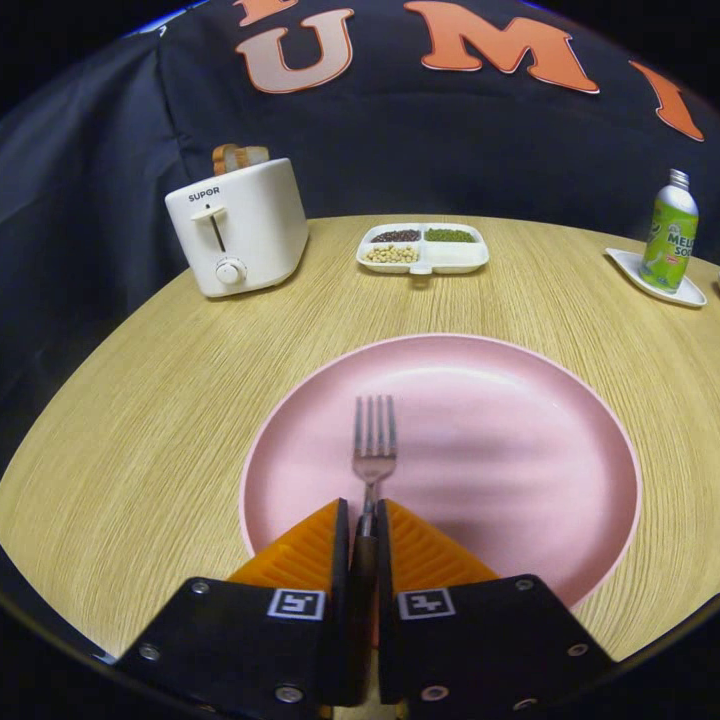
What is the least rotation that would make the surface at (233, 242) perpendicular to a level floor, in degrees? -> 2°
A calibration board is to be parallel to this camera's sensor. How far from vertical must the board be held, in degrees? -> 43°
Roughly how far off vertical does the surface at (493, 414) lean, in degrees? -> 87°
